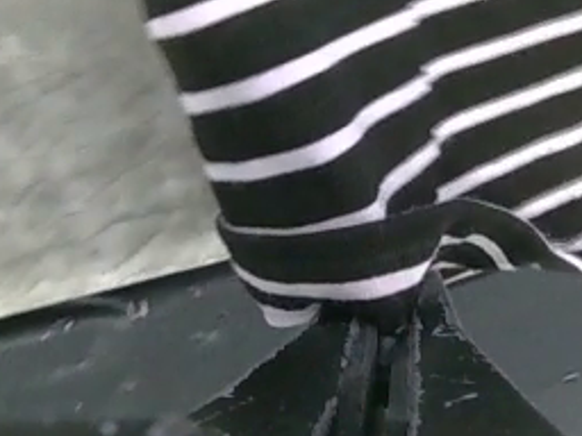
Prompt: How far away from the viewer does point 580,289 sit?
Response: About 23.5 cm

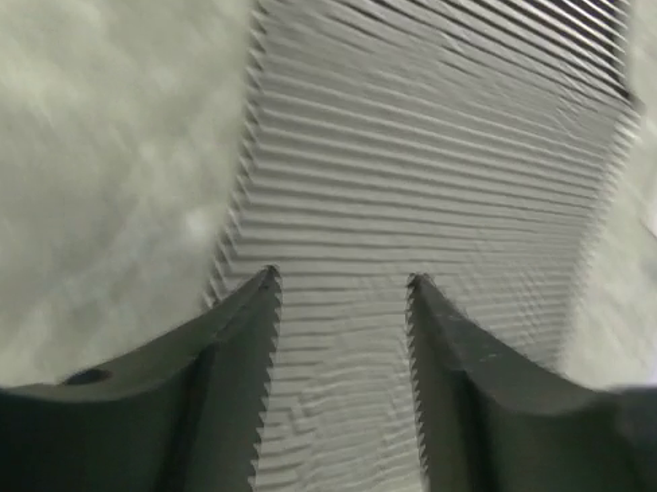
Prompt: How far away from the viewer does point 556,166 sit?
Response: About 46.7 cm

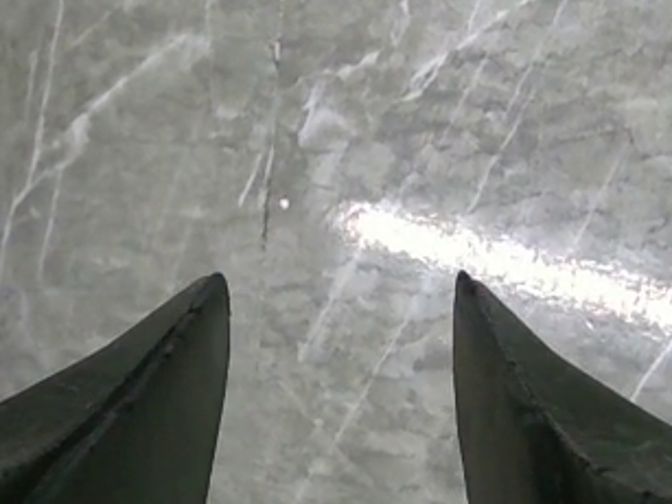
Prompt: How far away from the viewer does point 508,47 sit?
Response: About 25.7 cm

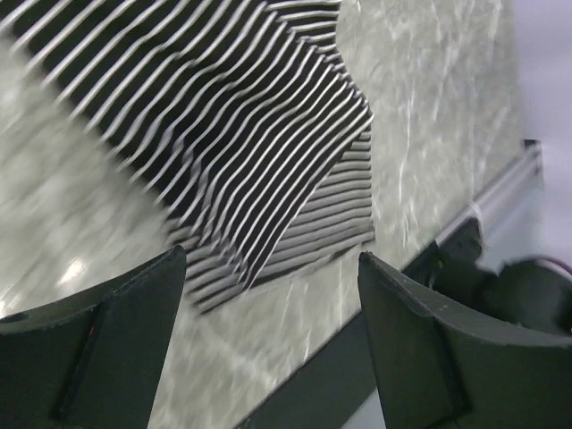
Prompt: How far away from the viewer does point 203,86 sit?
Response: About 24.2 cm

